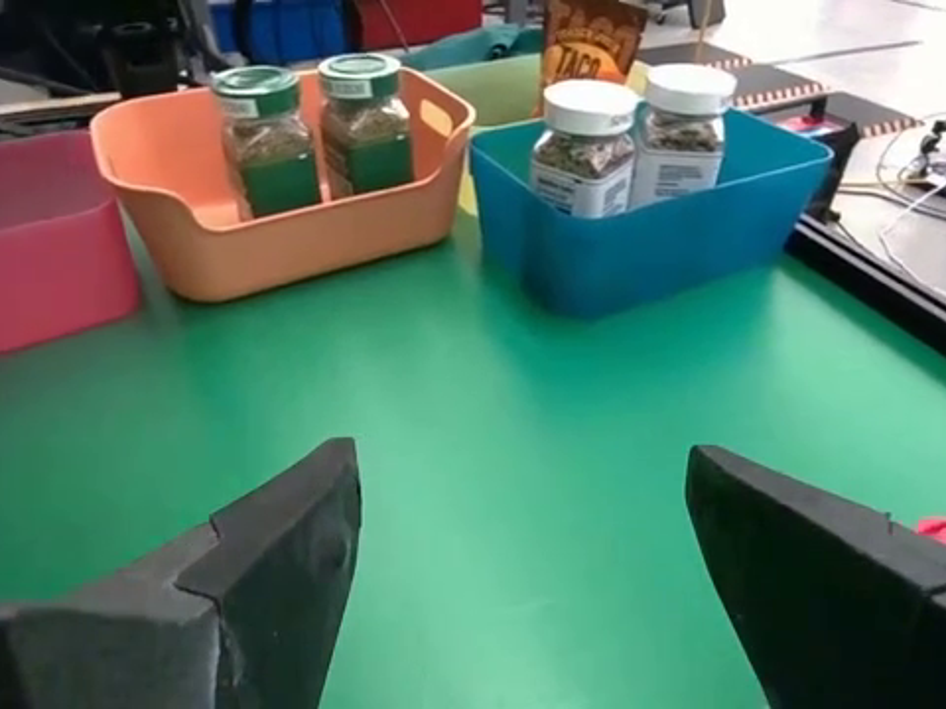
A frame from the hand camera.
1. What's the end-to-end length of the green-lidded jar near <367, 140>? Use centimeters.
About 7.3 centimeters.
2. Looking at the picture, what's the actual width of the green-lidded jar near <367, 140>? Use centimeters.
About 4.9 centimeters.
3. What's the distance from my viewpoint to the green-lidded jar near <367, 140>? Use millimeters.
About 349 millimeters.
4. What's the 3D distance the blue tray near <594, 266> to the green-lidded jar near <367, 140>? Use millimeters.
About 142 millimeters.
